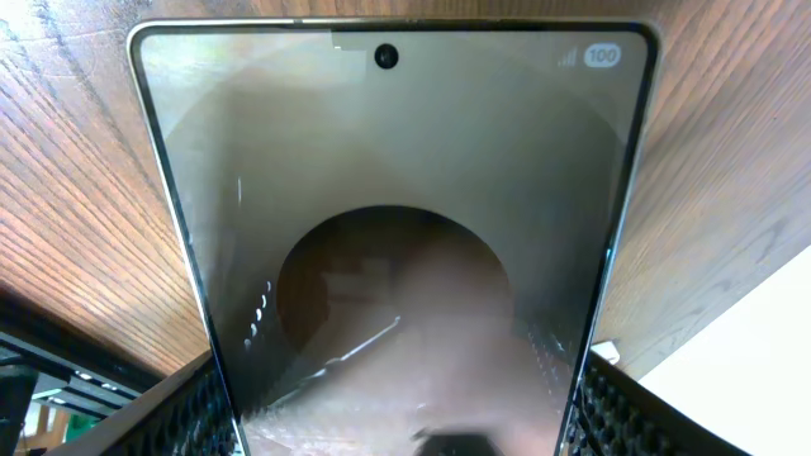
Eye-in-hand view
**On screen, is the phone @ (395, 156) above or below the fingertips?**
Above.

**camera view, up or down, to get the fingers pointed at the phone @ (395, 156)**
Up.

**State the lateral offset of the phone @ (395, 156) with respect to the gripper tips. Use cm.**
Left by 0.1 centimetres.

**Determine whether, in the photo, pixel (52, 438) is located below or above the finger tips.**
Below.

